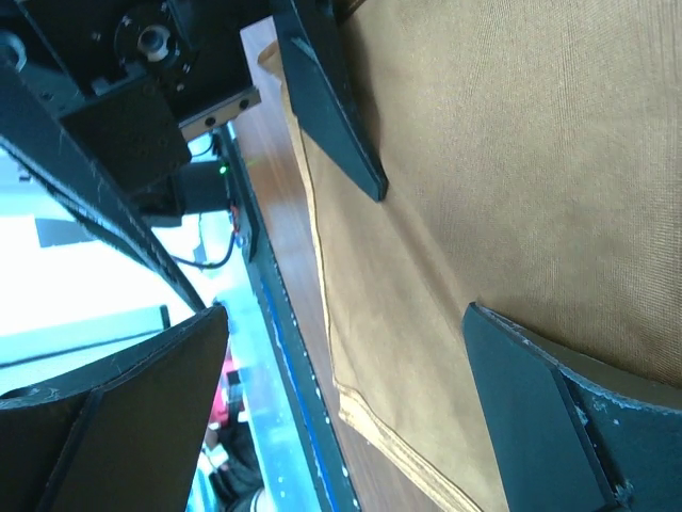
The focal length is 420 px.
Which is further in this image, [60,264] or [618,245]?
[60,264]

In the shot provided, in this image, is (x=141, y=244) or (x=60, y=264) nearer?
(x=141, y=244)

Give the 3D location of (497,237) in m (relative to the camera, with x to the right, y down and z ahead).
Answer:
(0.048, -0.008, 0.135)

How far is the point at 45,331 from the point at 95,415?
2440mm

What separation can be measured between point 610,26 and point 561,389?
0.263ft

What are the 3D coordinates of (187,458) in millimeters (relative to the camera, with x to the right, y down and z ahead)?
(-44, 53, 113)

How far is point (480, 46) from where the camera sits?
0.13 m

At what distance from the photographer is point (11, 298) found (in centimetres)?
191.8

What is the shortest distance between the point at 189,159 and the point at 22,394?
15.6cm

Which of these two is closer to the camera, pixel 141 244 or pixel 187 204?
pixel 141 244

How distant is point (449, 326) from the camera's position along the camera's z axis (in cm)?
16.8

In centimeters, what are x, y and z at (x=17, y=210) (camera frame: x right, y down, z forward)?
(-30.9, -4.8, 38.5)

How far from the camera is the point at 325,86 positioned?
17.5 cm

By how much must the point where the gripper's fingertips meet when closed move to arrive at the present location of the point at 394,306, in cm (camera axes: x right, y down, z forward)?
(2.4, 0.4, 5.7)

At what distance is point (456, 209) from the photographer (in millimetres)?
151

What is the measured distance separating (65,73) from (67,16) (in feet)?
0.07

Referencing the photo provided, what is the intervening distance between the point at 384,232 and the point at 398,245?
0.51 inches

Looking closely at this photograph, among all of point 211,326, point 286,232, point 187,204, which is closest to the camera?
point 211,326

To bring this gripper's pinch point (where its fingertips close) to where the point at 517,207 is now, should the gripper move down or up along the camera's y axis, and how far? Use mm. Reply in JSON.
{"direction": "up", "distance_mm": 34}

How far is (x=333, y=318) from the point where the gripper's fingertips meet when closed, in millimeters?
147

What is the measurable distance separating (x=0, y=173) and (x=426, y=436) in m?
0.42

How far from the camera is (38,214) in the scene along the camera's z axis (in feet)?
1.31

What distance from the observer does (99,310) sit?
82.00 inches

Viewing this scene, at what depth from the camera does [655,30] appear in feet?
0.28

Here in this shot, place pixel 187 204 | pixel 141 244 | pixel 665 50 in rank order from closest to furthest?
pixel 665 50 < pixel 141 244 < pixel 187 204

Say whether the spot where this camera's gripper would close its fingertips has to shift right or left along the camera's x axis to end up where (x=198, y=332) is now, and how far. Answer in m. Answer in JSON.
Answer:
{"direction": "left", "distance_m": 0.042}

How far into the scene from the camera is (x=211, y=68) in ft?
0.65
